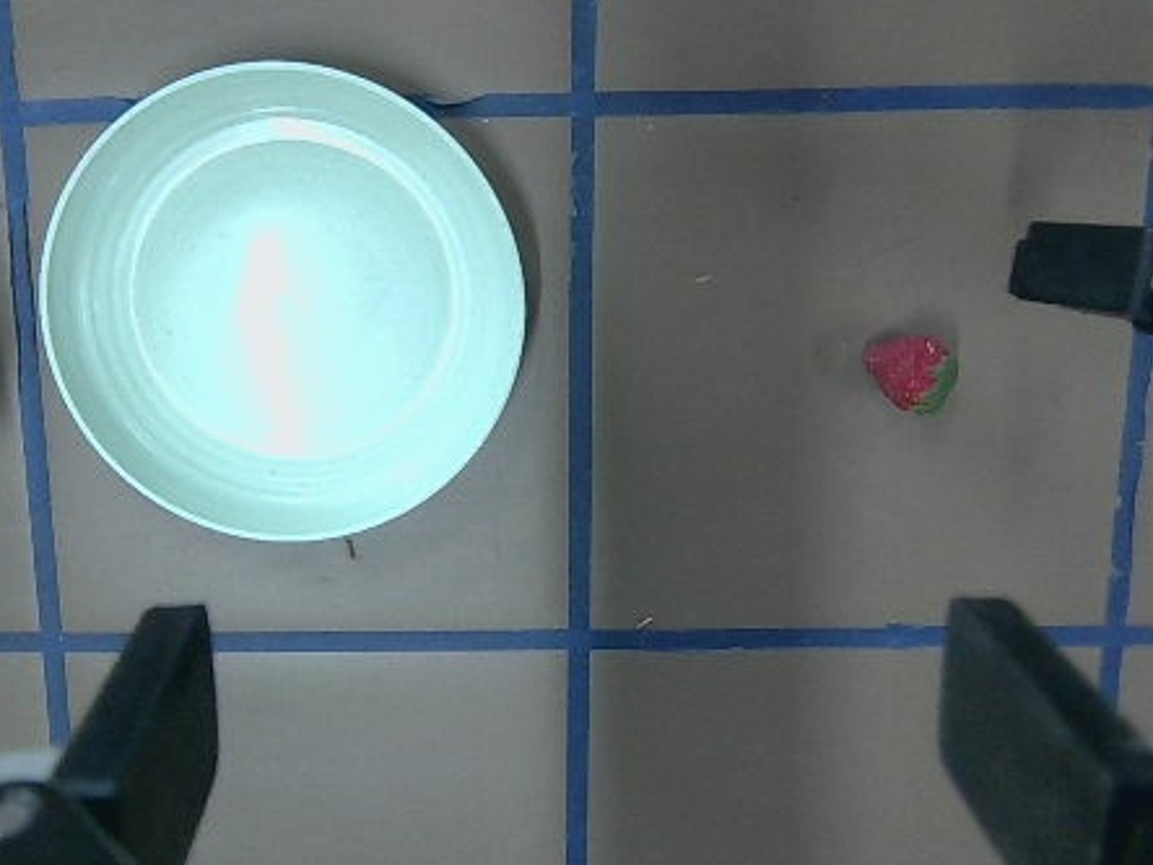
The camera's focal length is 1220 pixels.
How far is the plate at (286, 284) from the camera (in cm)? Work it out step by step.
Real size ~ 19.7 cm
Edges: (40, 301), (523, 301)
Size in pixels = 523 - 40 = 483 px
Depth = focal length * real size / size in pixels = 1220 * 19.7 / 483 = 49.8 cm
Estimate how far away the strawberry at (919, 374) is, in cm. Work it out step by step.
Real size ~ 3.3 cm
Edges: (871, 374), (956, 374)
Size in pixels = 956 - 871 = 85 px
Depth = focal length * real size / size in pixels = 1220 * 3.3 / 85 = 47.4 cm
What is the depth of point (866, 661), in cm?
54.6
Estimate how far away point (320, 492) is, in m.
0.523
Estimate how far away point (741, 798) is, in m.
0.559
